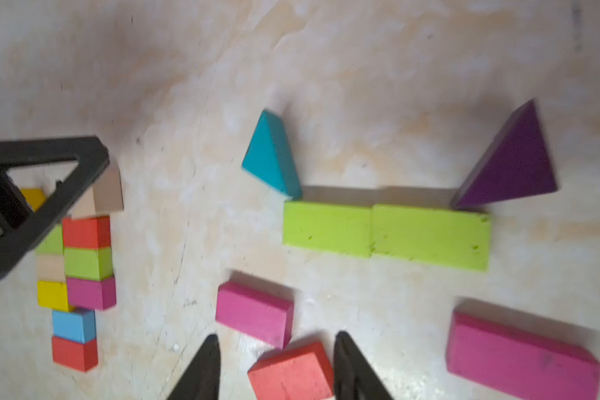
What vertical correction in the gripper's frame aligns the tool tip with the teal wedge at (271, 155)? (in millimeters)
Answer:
For the arm to point straight at the teal wedge at (271, 155), its up/down shift in the gripper's own frame is 22 millimeters up.
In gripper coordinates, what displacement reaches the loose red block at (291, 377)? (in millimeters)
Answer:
Measured from the fingertips in the gripper's own frame, the loose red block at (291, 377) lies 14 millimeters to the right, 112 millimeters down and 65 millimeters forward.
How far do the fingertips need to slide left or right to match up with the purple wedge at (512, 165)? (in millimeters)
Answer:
In the left-right direction, the purple wedge at (512, 165) is displaced from the claw by 112 millimeters to the right.
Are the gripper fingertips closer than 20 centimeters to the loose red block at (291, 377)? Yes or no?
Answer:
Yes.
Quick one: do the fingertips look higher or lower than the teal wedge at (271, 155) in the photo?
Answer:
In the photo, the fingertips appear lower than the teal wedge at (271, 155).
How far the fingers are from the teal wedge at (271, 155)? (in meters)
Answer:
The straight-line distance between the gripper tips and the teal wedge at (271, 155) is 0.119 meters.
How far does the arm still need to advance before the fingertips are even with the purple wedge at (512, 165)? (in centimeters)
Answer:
For the fingertips to be even with the purple wedge at (512, 165), the arm must advance 6.4 centimeters.
